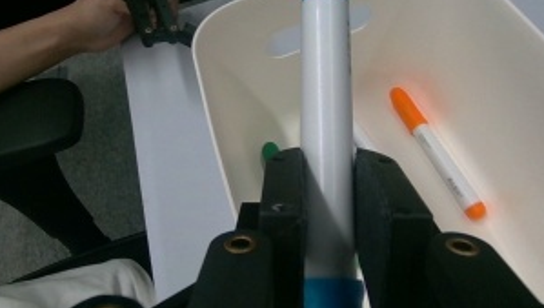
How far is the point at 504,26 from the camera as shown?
0.743 ft

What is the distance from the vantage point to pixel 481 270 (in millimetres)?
60

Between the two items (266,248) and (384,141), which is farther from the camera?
(384,141)

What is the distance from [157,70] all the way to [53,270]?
0.328 metres

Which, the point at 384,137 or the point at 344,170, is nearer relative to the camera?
the point at 344,170

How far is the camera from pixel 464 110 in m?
0.301

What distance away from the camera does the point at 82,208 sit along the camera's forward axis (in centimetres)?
55.9

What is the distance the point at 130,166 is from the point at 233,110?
1.006 m

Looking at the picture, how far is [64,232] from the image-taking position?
0.567 meters

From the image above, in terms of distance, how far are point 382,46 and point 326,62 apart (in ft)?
0.775

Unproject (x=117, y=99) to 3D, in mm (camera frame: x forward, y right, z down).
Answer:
(1355, -520, -184)

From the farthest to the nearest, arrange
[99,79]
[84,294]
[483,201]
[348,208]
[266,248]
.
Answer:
[99,79]
[84,294]
[483,201]
[348,208]
[266,248]

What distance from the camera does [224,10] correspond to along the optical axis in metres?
0.253

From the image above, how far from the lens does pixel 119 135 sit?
1.279 m

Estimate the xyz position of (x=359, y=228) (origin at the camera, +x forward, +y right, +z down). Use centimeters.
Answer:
(9.3, 2.1, 1.8)

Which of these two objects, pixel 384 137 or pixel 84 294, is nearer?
pixel 384 137

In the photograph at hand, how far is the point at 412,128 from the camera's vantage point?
338mm

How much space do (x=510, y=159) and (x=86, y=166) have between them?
1212mm

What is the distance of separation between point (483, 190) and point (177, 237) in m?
0.254

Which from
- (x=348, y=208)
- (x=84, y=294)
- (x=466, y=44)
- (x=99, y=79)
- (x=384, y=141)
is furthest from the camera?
(x=99, y=79)

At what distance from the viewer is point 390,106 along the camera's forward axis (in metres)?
0.358

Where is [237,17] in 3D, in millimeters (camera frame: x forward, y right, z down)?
(262, -23, -90)
